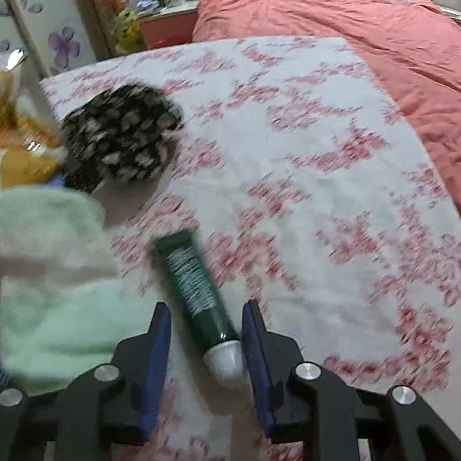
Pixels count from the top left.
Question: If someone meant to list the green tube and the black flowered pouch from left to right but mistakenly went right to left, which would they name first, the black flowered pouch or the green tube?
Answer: the green tube

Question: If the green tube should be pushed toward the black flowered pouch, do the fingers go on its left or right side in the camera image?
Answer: right

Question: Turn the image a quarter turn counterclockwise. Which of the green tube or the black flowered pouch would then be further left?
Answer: the black flowered pouch

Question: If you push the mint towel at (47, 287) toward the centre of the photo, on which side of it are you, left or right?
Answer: left

